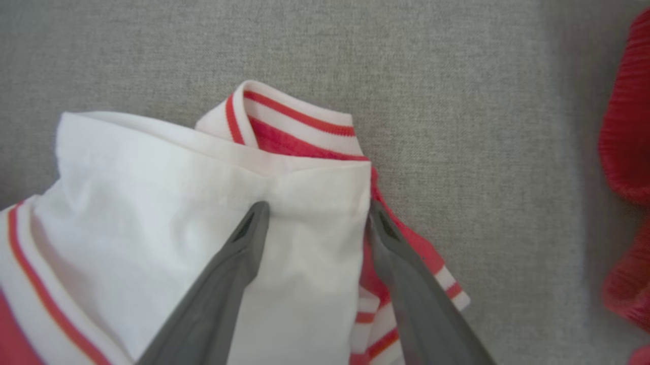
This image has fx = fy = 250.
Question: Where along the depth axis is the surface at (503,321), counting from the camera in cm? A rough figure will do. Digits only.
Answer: 9

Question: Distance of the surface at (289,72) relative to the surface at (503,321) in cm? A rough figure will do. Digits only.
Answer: 13

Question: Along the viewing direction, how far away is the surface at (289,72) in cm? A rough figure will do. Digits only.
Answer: 11

